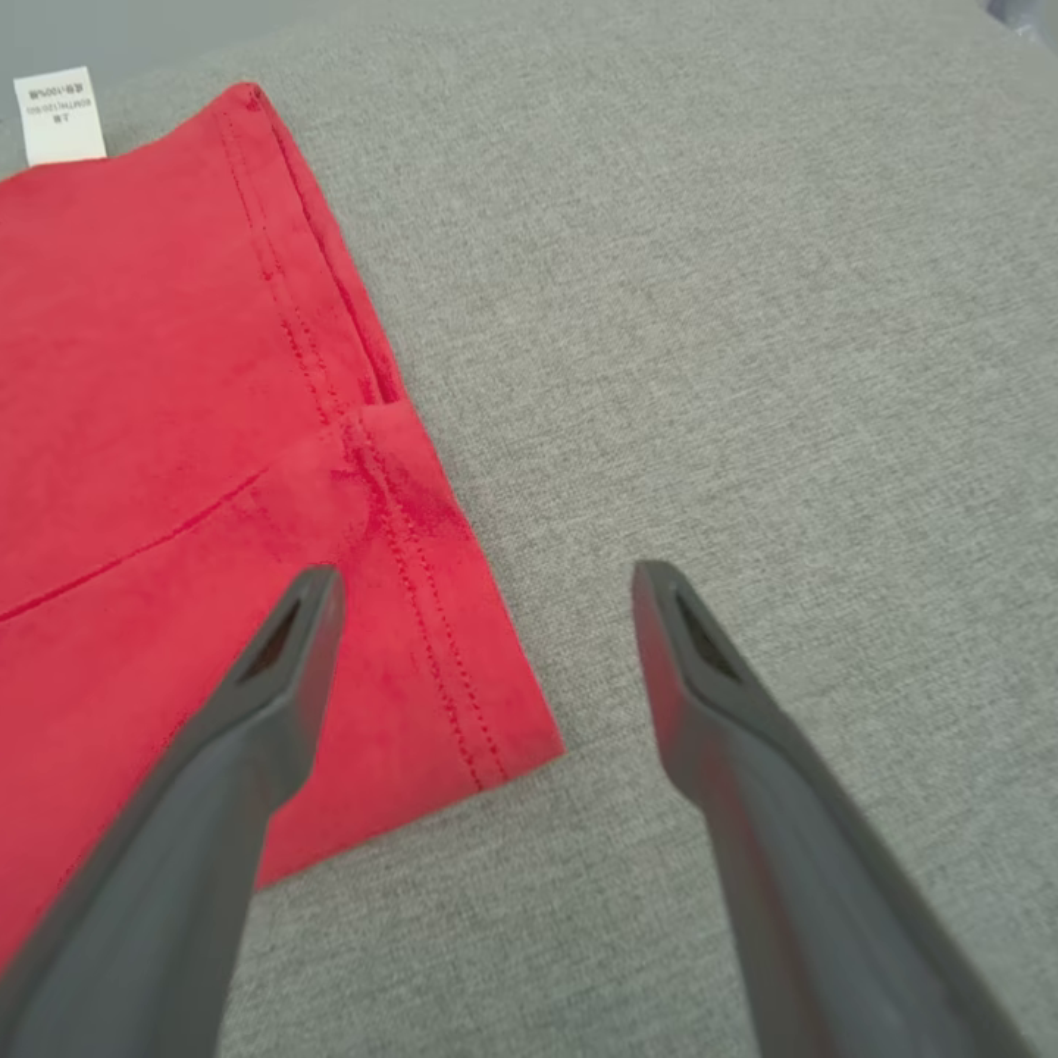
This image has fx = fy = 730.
Question: Does the white care tag measure wider than 1 centimetre across?
Answer: yes

Question: Find the distance between the grey fabric cushion and the camera. In centimetres, please. Digits only.
Answer: 19.0

